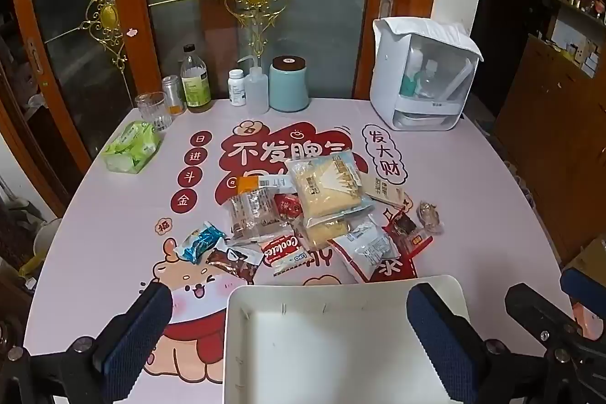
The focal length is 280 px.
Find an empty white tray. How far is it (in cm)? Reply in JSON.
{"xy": [334, 376], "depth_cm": 32.5}
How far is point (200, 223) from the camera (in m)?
0.489
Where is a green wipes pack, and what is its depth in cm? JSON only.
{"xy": [131, 148], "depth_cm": 56.8}
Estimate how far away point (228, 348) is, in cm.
28.2
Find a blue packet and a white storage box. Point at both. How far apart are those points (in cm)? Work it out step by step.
Blue packet: at (200, 243), depth ≈ 43.7 cm
White storage box: at (421, 75), depth ≈ 57.9 cm
Difference across the image ≈ 60.7 cm
Depth difference = 57.9 - 43.7 = 14.2 cm
Straight-line distance = √(difference across the image² + depth difference²) = √(60.7² + 14.2²) = 62.3 cm
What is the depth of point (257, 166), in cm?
58.7
